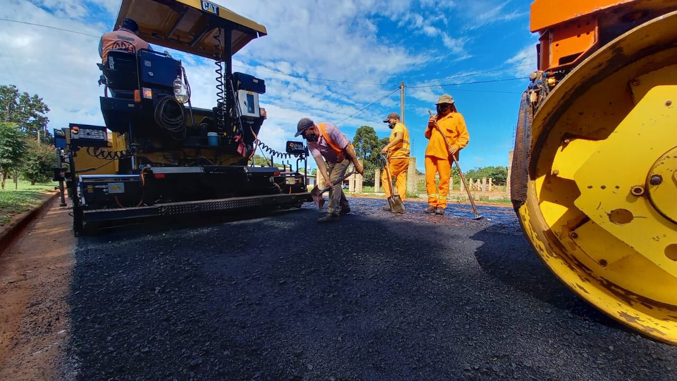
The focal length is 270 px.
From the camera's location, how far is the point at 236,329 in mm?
1317

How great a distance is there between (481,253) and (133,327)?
8.20 ft

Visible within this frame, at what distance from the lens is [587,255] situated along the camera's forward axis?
1.22 metres

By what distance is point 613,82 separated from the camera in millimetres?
1141

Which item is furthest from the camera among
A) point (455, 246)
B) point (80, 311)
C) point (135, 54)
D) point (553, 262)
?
point (135, 54)

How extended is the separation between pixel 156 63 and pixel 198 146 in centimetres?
123

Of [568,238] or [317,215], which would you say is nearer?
[568,238]

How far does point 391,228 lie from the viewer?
3.28 m

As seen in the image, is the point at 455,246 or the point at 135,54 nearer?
the point at 455,246

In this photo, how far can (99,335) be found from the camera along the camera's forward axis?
50.8 inches

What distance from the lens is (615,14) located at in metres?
1.21

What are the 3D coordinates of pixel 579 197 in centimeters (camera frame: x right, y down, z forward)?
(108, 3, 119)

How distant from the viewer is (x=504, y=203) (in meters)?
7.19

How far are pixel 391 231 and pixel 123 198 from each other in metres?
3.30

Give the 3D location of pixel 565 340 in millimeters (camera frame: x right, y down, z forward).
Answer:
(1012, 668, 1188)

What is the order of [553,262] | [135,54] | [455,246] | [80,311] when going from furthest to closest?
1. [135,54]
2. [455,246]
3. [80,311]
4. [553,262]

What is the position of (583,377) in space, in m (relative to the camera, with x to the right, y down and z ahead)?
(0.90, 0.69, 0.98)

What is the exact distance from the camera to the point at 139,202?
3.34 metres

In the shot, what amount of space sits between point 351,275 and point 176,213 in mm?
2597

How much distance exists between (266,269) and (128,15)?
5.18m

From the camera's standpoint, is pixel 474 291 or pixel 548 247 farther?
pixel 474 291

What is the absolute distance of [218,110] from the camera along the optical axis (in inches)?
174

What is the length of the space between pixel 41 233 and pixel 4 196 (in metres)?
5.37
